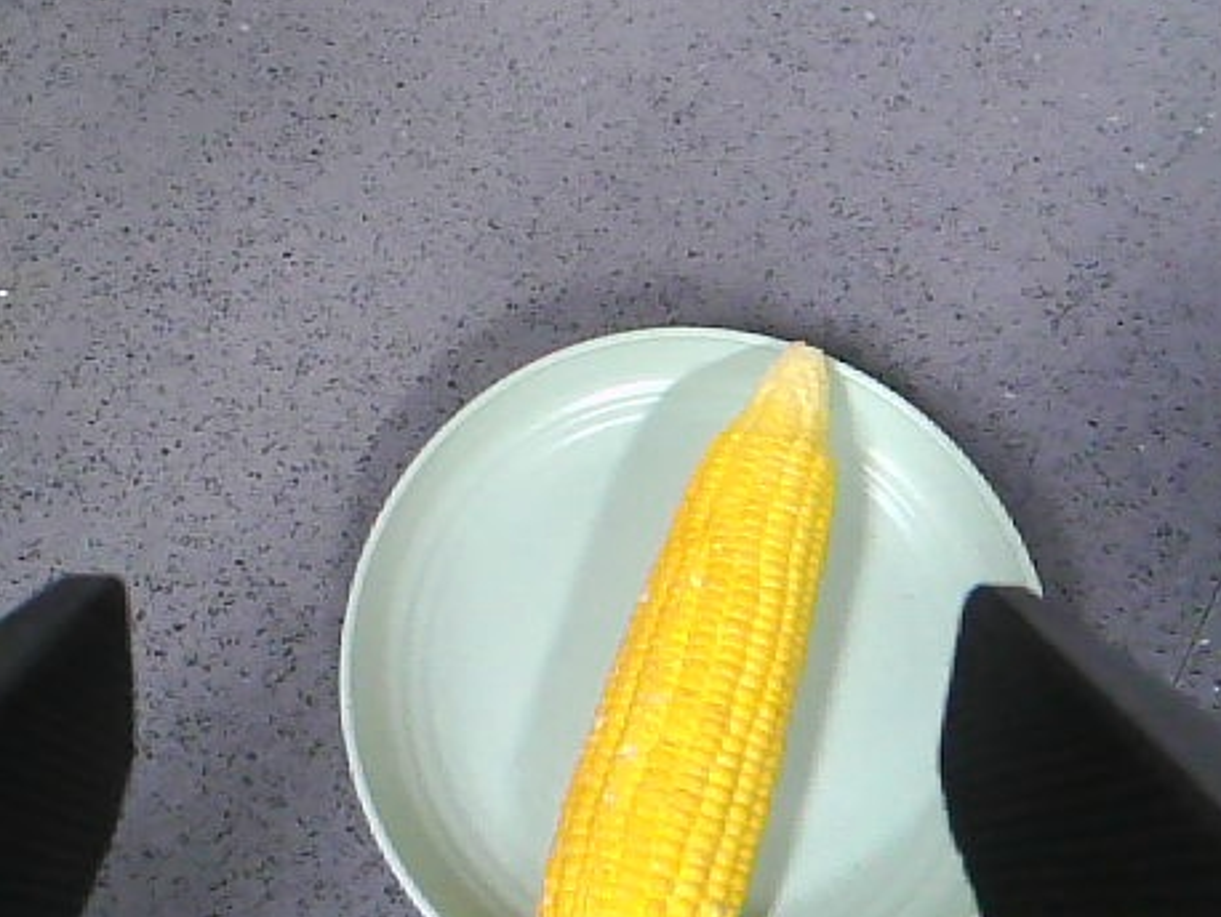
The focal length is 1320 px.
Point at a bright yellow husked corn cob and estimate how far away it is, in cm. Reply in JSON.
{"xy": [667, 801], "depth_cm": 33.0}
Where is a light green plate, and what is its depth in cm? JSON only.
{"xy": [513, 547], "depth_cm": 40.1}
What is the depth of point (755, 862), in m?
0.362
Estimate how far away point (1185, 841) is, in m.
0.083
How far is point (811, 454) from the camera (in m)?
0.370
